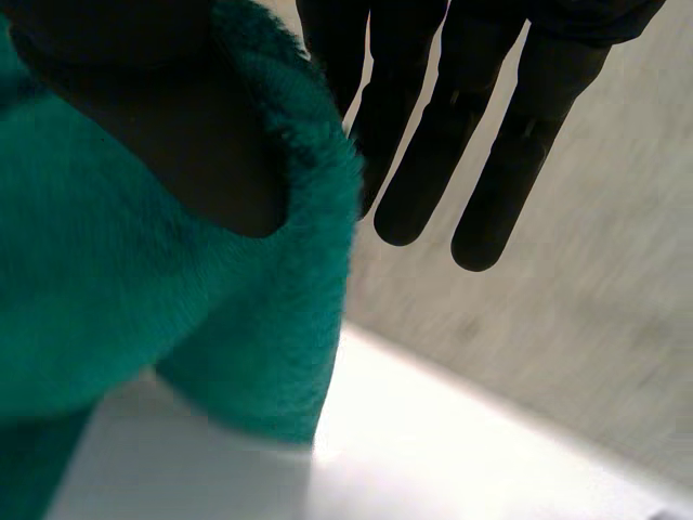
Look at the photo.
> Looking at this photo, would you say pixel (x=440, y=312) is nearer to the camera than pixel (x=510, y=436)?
Nope.
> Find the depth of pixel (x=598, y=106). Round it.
Around 49 cm.
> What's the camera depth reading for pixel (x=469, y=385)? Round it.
Around 56 cm.
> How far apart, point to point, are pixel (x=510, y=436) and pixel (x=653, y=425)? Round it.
Around 17 cm.
